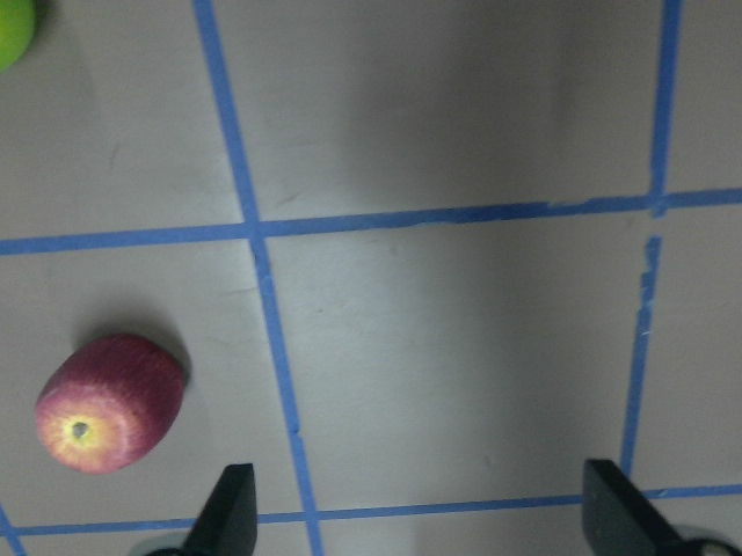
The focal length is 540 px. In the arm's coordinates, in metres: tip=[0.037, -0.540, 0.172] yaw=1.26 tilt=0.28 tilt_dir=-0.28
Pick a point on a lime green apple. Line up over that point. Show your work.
Lime green apple: at (14, 23)
Going straight down, the gripper lands at: (392, 260)
Offset right in the image ≈ -0.177 m
Offset up in the image ≈ 0.134 m
Image right, in the arm's axes = (cos(yaw), sin(yaw)) = (cos(1.26), sin(1.26)) = (0.306, 0.952)
Image up, in the arm's axes = (-sin(yaw), cos(yaw)) = (-0.952, 0.306)
Move = offset right × image right + offset up × image up = -0.177 × (0.306, 0.952) + 0.134 × (-0.952, 0.306) = (-0.182, -0.128) m
New position = tip + move = (0.037, -0.540) + (-0.182, -0.128) = (-0.145, -0.668) m
Distance to move = √((-0.182)² + (-0.128)²) = 0.223 m
Lined up to begin with (within 0.02 m)? 0.223 ≥ 0.02, so no
